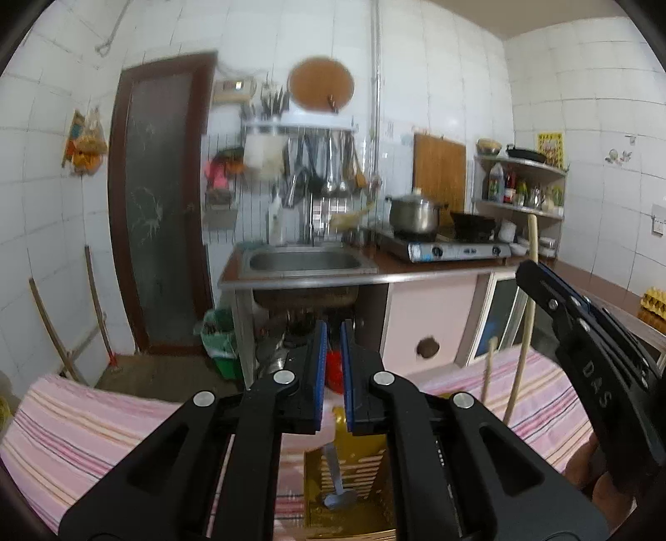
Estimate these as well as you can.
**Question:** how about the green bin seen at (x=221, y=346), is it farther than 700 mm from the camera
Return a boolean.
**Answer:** true

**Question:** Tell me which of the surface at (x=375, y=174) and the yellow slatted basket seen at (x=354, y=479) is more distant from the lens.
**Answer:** the surface at (x=375, y=174)

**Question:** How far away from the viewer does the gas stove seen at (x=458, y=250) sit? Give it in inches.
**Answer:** ~42.5 in

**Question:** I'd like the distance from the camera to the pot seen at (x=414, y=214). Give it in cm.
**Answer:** ~109.8 cm

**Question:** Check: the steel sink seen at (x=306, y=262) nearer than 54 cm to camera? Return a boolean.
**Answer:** false

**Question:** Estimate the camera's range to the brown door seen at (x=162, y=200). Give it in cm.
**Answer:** ~117.0 cm

